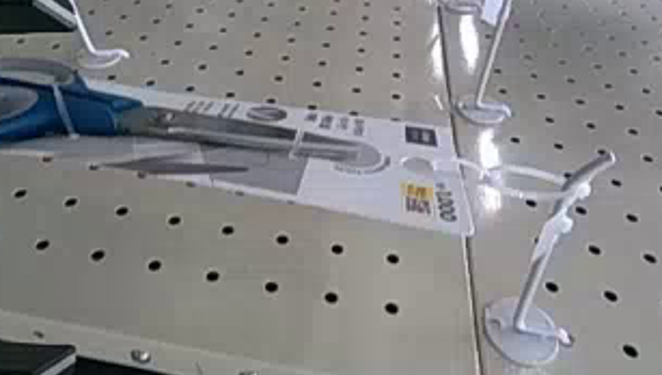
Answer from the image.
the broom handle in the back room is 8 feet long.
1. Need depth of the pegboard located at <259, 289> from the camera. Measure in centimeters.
22.1 centimetres
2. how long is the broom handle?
8 feet
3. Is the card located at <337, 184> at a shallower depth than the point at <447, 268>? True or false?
true
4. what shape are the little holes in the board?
small and round
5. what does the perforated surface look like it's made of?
it looks like painted metal.
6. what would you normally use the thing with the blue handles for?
it's normally used for cutting things like paper.
